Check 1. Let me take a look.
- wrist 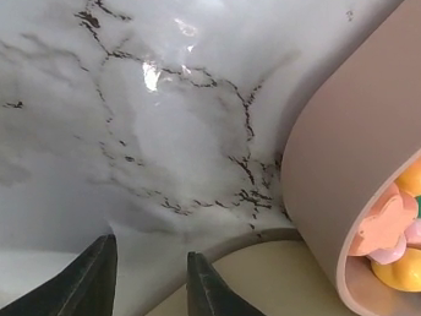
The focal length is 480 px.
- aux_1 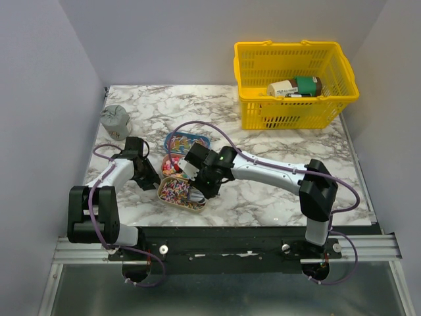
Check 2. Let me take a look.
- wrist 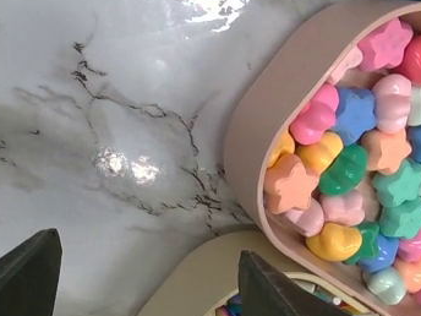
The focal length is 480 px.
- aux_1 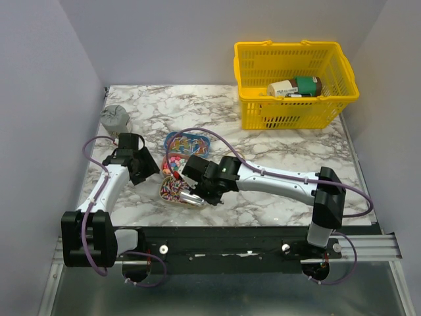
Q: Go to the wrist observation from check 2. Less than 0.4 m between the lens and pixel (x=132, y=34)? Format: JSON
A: {"value": true}
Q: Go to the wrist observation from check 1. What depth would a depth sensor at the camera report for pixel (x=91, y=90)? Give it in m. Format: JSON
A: {"value_m": 0.117}
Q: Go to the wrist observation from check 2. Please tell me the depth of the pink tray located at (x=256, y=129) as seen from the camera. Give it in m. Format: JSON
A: {"value_m": 0.173}
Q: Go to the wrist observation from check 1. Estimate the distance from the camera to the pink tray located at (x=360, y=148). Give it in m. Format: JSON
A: {"value_m": 0.111}
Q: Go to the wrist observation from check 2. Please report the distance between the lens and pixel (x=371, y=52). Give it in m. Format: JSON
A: {"value_m": 0.191}
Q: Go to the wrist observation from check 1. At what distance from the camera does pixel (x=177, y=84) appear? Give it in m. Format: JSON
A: {"value_m": 0.124}
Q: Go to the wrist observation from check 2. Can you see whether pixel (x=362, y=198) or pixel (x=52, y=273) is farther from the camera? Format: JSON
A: {"value": "pixel (x=362, y=198)"}
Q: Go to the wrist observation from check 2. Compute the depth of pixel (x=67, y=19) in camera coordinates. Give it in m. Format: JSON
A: {"value_m": 0.165}
